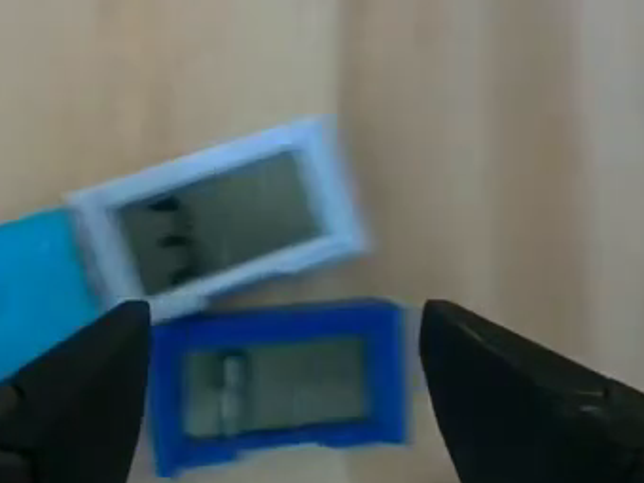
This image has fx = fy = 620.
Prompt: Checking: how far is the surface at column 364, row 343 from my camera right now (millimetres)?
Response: 154 mm

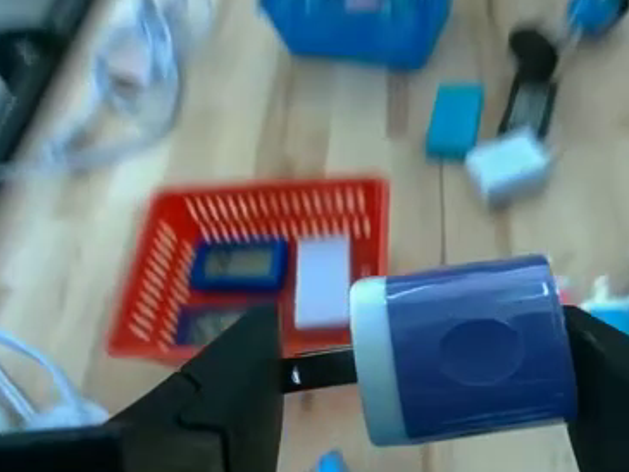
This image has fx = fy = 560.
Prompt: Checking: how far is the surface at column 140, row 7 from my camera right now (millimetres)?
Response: 549 mm

